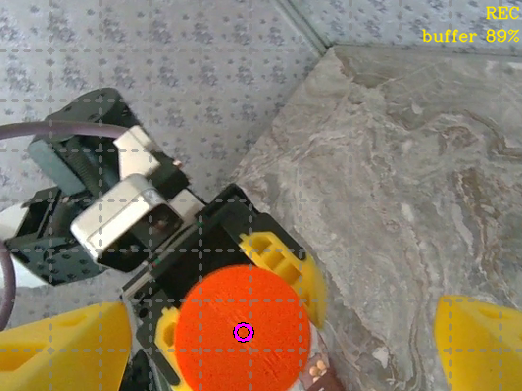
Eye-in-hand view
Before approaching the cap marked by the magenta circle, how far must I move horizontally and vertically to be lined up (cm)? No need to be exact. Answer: 1 centimeter left and 4 centimeters down, roughly.
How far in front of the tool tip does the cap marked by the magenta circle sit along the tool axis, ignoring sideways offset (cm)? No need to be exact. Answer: About 3 centimeters.
